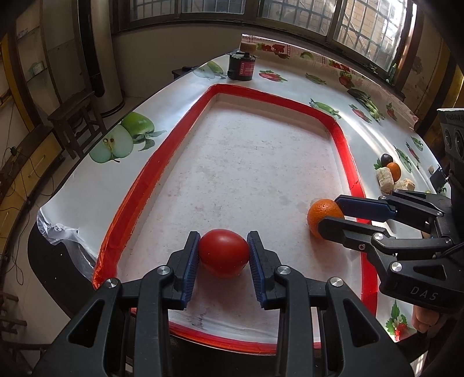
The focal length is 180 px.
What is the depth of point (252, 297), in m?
0.11
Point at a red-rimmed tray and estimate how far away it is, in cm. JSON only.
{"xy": [345, 151], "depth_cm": 19.4}
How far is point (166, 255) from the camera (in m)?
0.12
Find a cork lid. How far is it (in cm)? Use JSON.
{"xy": [248, 47], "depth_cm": 28.0}
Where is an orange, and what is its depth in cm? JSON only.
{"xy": [323, 216], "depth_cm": 12.5}
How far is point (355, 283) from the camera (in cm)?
11.5
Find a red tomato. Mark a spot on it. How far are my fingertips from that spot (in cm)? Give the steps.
Where the fingertips would meet: pixel (222, 236), depth ≈ 13.1 cm
Red tomato: pixel (224, 253), depth ≈ 9.9 cm
Forward = object depth − fingertip depth = 9.9 − 13.1 = -3.2 cm
Right of the fingertips ≈ 0.1 cm
Down from the fingertips ≈ 0.2 cm
Distance = √(forward² + right² + down²) = √((-3.2)² + 0.1² + 0.2²) = 3.2 cm
